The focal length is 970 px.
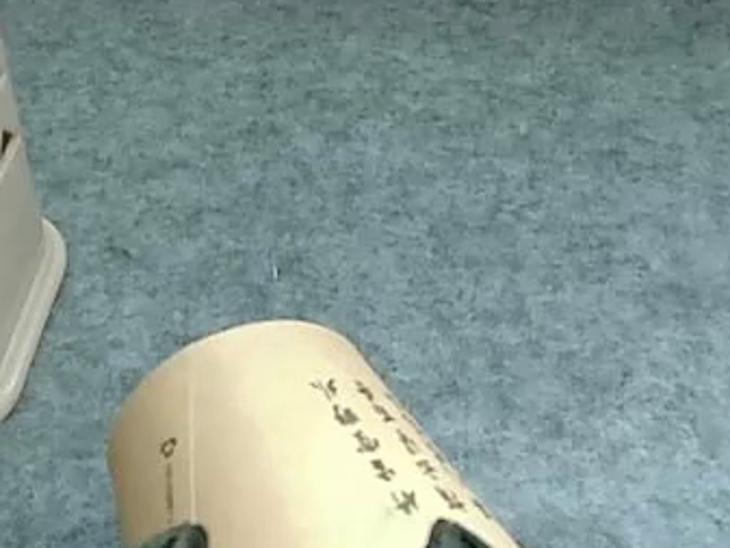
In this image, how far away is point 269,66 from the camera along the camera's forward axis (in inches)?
11.97

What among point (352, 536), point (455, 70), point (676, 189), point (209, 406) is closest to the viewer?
point (352, 536)

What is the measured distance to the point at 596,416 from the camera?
225 millimetres

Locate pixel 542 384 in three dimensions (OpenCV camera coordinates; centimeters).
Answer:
(4.1, 2.6, 23.0)

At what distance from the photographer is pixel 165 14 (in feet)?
1.048

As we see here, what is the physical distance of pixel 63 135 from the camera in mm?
276

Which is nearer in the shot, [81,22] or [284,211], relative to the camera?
[284,211]

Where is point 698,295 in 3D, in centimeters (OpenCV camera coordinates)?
(8.2, 0.6, 25.3)

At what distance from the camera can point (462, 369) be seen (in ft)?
0.759

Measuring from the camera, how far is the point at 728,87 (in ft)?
1.023

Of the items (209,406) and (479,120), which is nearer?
(209,406)

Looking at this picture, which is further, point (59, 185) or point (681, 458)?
point (59, 185)

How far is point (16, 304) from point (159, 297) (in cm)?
3.5

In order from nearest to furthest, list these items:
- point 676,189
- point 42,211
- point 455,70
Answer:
point 42,211 < point 676,189 < point 455,70

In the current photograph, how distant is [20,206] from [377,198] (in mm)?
97

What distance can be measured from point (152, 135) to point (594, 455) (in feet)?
0.491

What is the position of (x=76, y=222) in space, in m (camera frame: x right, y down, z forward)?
(-0.076, -0.014, 0.254)

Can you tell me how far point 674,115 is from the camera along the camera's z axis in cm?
30.2

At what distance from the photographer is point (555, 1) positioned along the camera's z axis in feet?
1.106

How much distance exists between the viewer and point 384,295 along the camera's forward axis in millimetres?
245

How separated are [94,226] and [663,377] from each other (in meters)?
0.146

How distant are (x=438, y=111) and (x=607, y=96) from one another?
0.051 meters

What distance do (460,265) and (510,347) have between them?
28 mm
